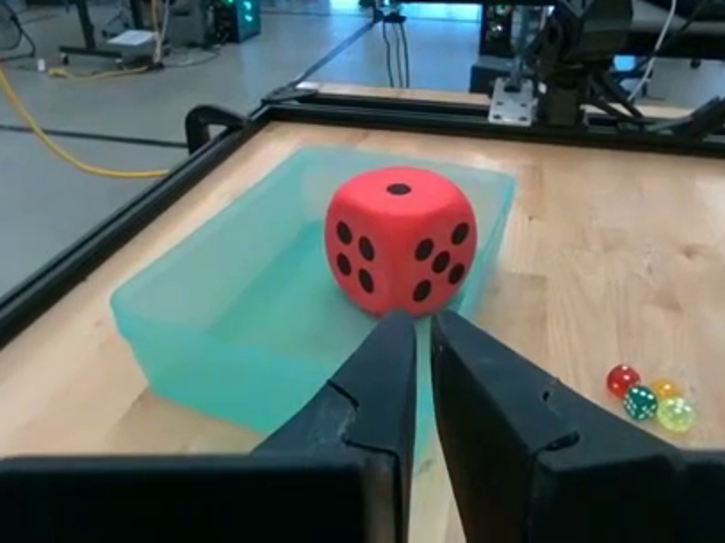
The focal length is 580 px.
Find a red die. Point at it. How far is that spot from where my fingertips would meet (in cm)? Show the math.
Where the fingertips would meet: at (419, 329), depth ≈ 11.0 cm
Red die: at (401, 241), depth ≈ 37.6 cm
Forward = object depth - fingertip depth = 37.6 - 11.0 = 26.6 cm
Right of the fingertips ≈ 1.3 cm
Down from the fingertips ≈ -1.1 cm
Distance = sqrt(forward^2 + right^2 + down^2) = sqrt(26.6^2 + 1.3^2 + (-1.1)^2) = 26.7 cm
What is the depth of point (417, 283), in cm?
39.0
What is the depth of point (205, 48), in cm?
454.3
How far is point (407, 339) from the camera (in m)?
0.091
